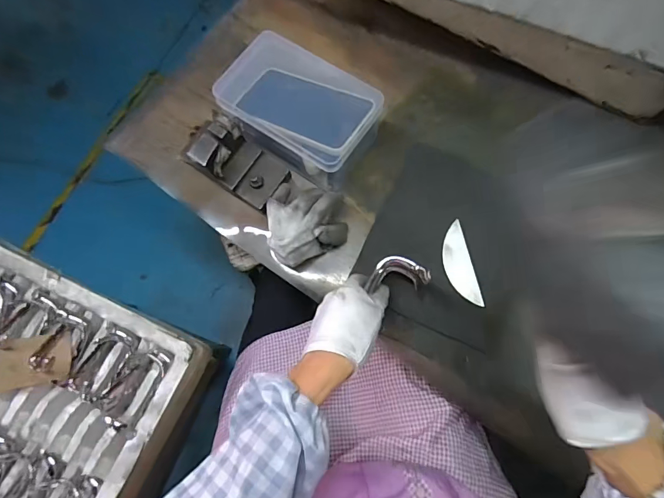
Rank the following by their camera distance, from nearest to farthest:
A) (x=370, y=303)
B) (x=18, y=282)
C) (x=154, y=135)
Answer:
(x=370, y=303) → (x=154, y=135) → (x=18, y=282)

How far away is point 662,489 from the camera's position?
0.23 metres

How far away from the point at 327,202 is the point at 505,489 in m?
0.39

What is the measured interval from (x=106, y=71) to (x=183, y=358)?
1.43m

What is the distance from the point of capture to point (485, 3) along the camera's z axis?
1.346ft

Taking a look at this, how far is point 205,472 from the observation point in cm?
34.3

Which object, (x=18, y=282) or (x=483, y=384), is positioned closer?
(x=483, y=384)

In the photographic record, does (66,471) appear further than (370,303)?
Yes

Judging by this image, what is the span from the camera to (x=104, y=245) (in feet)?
4.78

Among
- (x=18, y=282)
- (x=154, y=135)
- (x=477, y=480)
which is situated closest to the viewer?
(x=477, y=480)

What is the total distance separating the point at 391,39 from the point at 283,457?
53.1cm

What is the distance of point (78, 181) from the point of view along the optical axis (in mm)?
1425

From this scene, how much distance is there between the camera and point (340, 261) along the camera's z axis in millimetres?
494

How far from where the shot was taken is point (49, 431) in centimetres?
55.9

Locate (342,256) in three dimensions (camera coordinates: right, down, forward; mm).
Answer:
(13, 10, 495)

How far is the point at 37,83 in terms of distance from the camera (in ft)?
4.80

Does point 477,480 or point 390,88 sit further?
point 390,88

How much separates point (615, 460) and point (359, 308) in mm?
218

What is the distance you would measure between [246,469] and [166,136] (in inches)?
16.15

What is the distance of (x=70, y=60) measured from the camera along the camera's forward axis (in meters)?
1.53

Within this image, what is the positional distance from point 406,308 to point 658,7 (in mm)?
363

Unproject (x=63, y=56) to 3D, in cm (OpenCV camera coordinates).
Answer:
(-99.8, -71.4, 152.4)

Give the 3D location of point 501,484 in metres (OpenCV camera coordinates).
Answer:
(0.197, 0.272, 0.466)
